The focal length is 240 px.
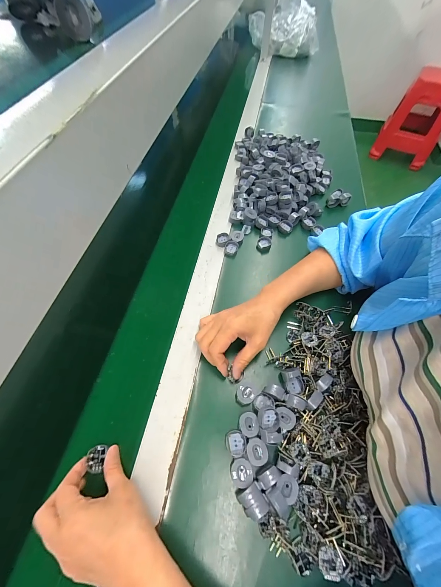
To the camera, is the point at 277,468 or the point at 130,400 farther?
the point at 130,400

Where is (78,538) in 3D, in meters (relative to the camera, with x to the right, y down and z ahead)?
(-0.132, 0.228, 0.224)

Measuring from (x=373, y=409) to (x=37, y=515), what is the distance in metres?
0.378

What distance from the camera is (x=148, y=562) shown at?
217 millimetres

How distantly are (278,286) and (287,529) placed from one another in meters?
0.291

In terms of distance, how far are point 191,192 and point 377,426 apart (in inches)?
21.30

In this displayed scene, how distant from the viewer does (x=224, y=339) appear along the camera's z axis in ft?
1.051

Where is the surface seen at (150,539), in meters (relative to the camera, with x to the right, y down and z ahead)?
(-0.067, 0.236, 0.230)

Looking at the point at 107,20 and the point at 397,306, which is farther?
the point at 107,20

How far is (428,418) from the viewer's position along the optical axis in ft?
0.709

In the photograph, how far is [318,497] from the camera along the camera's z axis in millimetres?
274

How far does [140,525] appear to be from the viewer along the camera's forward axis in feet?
0.763

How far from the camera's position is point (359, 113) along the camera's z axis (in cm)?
201.4

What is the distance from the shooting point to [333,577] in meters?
0.235

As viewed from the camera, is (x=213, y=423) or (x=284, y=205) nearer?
(x=213, y=423)

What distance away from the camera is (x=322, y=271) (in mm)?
380

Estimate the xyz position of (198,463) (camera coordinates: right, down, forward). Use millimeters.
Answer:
(-28, 212, 299)

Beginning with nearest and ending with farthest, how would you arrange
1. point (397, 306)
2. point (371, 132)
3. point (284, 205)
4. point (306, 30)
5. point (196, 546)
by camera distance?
point (397, 306) → point (196, 546) → point (284, 205) → point (306, 30) → point (371, 132)

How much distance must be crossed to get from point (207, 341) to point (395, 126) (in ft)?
7.604

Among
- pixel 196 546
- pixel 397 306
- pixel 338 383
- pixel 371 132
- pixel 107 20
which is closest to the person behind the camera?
pixel 397 306

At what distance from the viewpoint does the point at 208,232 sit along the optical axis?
1.630 ft

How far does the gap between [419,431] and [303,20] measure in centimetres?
145.9

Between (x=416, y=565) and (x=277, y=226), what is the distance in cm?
48.2
